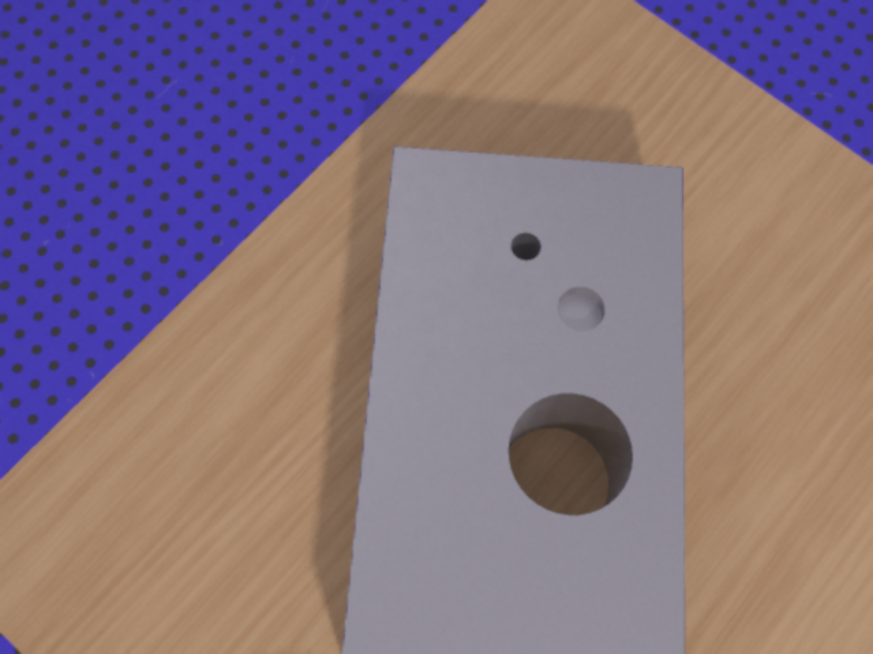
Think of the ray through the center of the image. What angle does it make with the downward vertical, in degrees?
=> 20 degrees
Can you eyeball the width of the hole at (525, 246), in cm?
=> 1.2 centimetres
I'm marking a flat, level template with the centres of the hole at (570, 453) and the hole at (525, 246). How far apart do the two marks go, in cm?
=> 8.6 centimetres
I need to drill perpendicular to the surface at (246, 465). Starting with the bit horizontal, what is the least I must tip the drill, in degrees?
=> 90 degrees
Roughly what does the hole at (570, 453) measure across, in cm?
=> 4.7 centimetres
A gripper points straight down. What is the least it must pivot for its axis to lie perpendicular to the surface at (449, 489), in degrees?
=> 0 degrees
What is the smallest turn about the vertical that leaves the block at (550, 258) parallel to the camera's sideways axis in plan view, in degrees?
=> 86 degrees
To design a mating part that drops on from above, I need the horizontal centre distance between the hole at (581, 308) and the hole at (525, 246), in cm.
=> 3.4 centimetres
